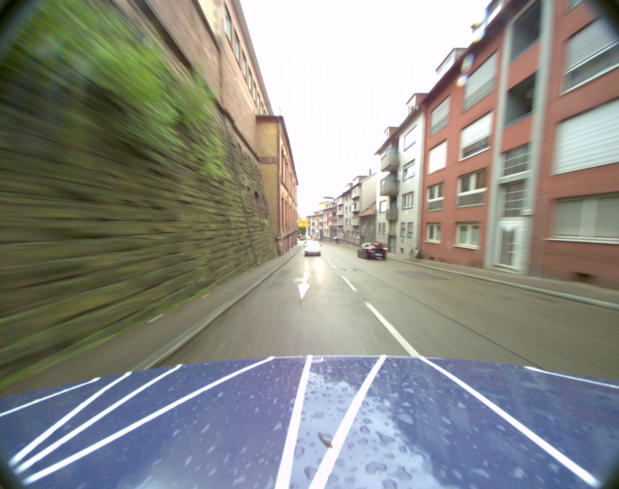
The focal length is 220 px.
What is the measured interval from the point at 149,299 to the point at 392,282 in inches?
313

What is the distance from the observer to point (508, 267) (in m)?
10.1

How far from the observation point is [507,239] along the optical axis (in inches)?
411

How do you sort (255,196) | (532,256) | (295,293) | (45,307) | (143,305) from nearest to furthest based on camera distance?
(45,307), (143,305), (295,293), (532,256), (255,196)

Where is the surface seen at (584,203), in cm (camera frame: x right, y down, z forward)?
(897, -141, 711)

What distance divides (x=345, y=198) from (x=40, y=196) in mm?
53204

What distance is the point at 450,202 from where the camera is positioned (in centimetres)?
1382

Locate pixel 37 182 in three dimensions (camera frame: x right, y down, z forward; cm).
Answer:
(-359, -84, 286)

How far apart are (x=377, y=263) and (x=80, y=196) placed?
15586mm

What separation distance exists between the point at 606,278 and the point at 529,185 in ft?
13.3

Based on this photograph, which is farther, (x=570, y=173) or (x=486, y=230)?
(x=486, y=230)

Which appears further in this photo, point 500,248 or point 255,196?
point 255,196

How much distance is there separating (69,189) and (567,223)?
13.3 metres

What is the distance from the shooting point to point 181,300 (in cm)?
520

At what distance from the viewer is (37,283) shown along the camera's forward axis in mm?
2628

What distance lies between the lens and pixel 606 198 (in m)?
6.58

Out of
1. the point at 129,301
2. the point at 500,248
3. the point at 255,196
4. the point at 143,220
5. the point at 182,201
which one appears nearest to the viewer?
the point at 129,301

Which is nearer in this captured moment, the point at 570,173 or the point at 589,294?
the point at 589,294

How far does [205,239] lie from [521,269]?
40.7ft

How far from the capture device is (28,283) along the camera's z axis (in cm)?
255

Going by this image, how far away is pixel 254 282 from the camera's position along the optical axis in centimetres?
860

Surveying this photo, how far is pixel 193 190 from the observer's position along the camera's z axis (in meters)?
6.98

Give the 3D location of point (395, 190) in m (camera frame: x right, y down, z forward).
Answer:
(8.58, -5.71, 22.11)
